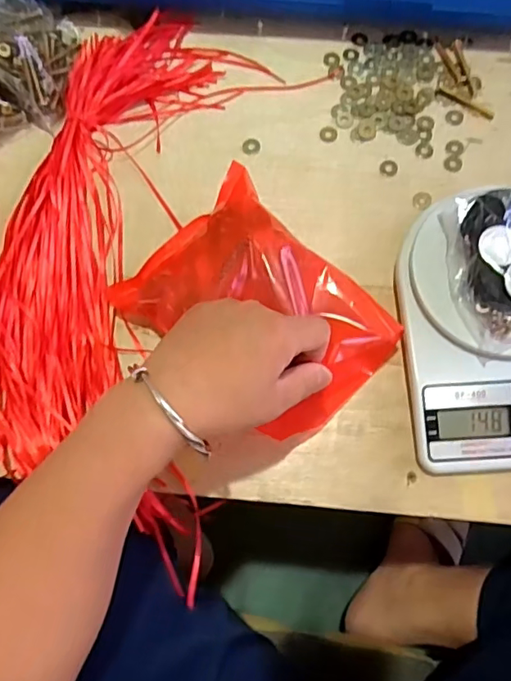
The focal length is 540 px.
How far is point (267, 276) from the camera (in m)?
0.364
